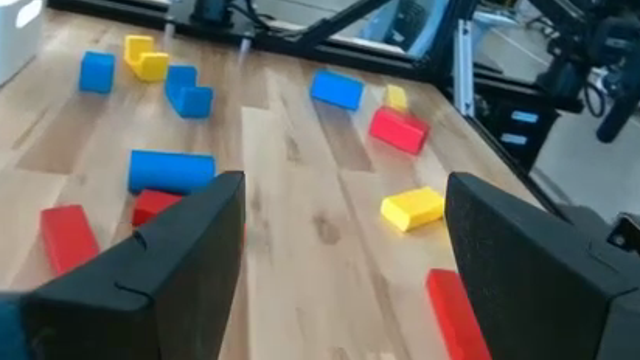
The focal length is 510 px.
Between the red block seen at [69, 238] and the yellow block seen at [415, 207], the object the gripper's fingertips would have to travel a shorter distance to reach is the red block.
Direction to move the gripper sideways, away from the blue block seen at [173, 173]: right.
Vertical direction in the photo, the red block seen at [69, 238] to the blue block seen at [173, 173]: up.
